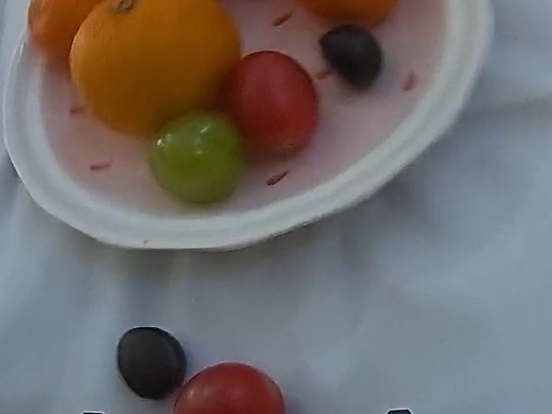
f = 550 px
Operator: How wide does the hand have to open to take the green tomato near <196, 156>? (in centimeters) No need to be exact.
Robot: 3 cm
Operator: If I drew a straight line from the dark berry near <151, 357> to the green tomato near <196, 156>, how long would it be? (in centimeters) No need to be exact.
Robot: 7 cm
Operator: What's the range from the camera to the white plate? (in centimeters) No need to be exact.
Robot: 18 cm
